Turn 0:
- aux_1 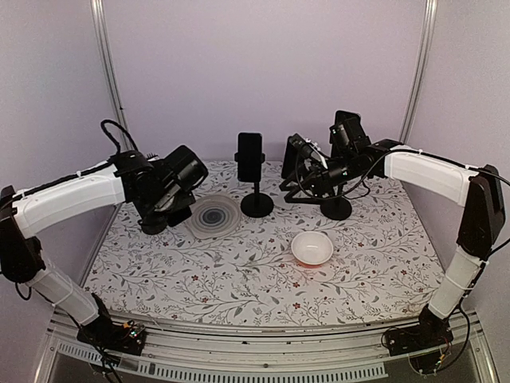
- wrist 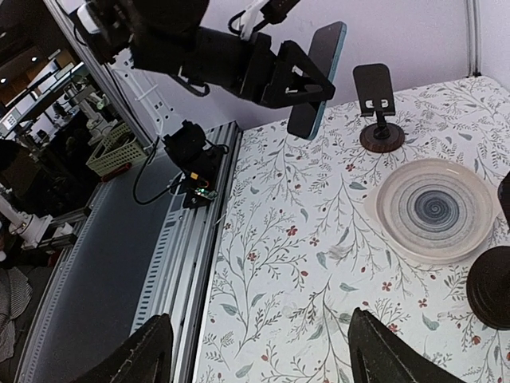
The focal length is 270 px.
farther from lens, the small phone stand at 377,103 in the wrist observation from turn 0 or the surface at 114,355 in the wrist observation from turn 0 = The small phone stand at 377,103 in the wrist observation from turn 0
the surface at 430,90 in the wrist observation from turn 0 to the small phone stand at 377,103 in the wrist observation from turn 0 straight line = 23.4 centimeters
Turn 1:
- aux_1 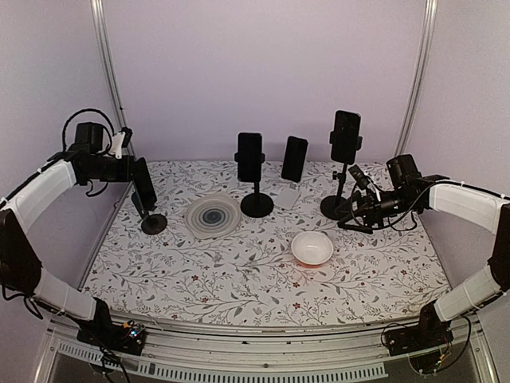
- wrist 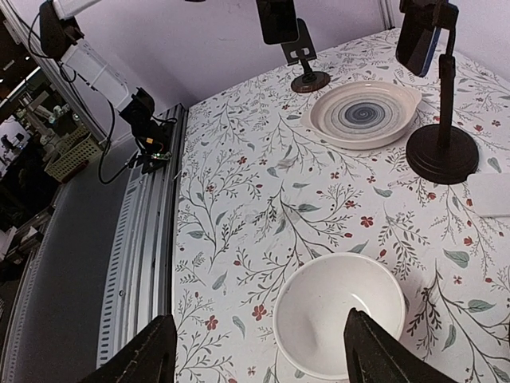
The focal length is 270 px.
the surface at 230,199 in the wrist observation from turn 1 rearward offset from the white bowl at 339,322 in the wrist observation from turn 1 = 19.1 centimeters
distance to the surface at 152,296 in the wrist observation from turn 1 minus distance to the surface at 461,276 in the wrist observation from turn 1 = 14.2 centimeters
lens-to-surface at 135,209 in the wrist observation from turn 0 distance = 67.5 centimeters
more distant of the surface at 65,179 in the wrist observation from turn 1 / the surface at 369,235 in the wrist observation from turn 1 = The surface at 65,179 in the wrist observation from turn 1
